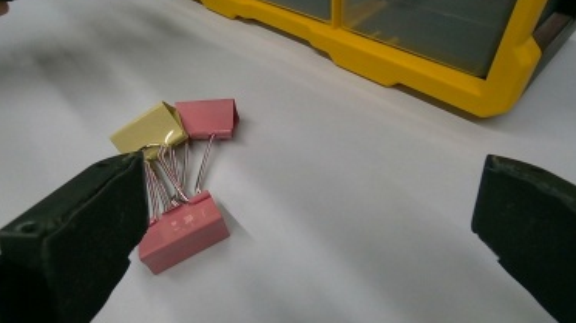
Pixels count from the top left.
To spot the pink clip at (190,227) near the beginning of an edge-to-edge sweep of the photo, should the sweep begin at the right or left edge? Left
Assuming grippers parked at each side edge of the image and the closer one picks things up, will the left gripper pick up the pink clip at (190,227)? Yes
